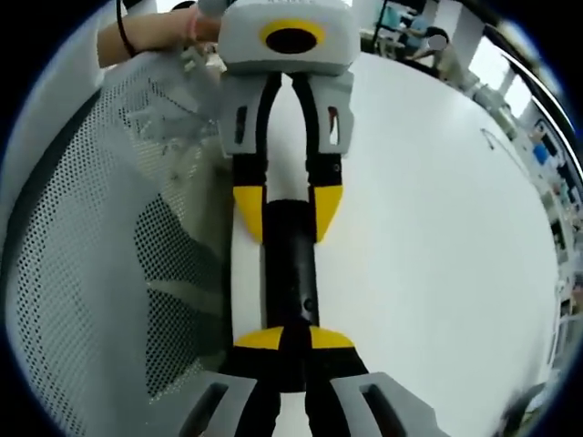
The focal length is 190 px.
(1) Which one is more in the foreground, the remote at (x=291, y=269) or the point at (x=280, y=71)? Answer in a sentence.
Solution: From the camera's viewpoint, the closer of the remote at (x=291, y=269) and the point at (x=280, y=71) is the point at (x=280, y=71).
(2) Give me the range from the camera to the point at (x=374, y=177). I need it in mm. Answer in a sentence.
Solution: Looking through the camera, the point at (x=374, y=177) is about 192 mm away.
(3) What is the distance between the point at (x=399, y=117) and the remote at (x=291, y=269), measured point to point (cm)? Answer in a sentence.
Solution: The segment joining the point at (x=399, y=117) and the remote at (x=291, y=269) has a length of 31.0 cm.
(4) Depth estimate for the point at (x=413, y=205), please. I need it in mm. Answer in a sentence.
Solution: From where the picture was taken, the point at (x=413, y=205) is about 181 mm away.
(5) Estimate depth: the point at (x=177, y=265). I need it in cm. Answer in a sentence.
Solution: The range from the camera to the point at (x=177, y=265) is 15.3 cm.
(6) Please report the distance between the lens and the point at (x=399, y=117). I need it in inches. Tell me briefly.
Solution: The point at (x=399, y=117) is at a depth of 9.8 in.
